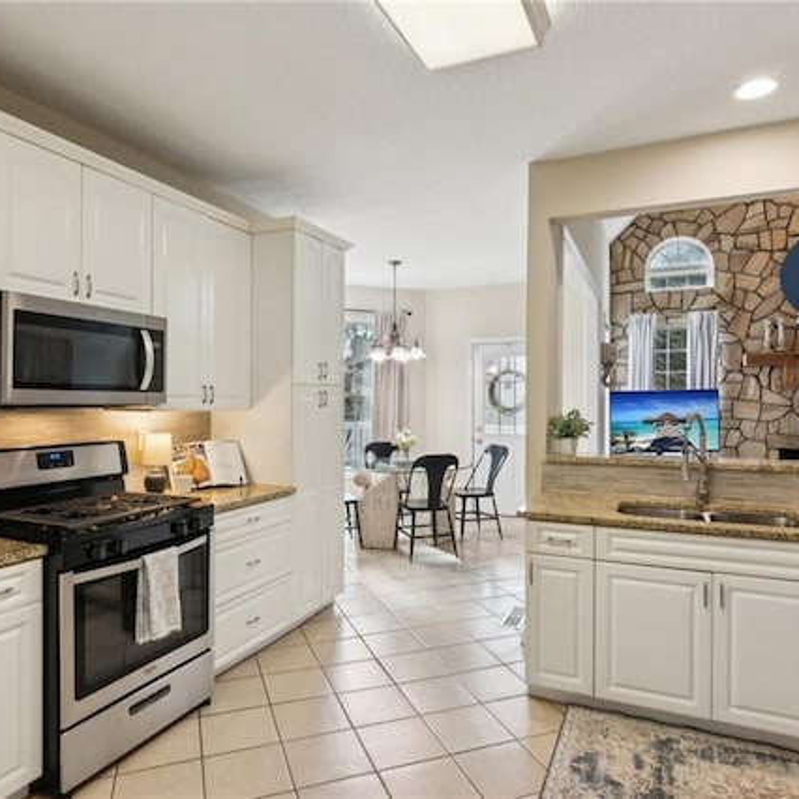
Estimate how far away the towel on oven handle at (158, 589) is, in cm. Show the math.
Edge pixels: (158, 551), (158, 640)
Real size ≈ 35.4 cm
Size in pixels = 640 - 551 = 89 px
Focal length ≈ 620 px
Distance = focal length · real size / size in pixels = 620 · 35.4 / 89 = 246.6 cm
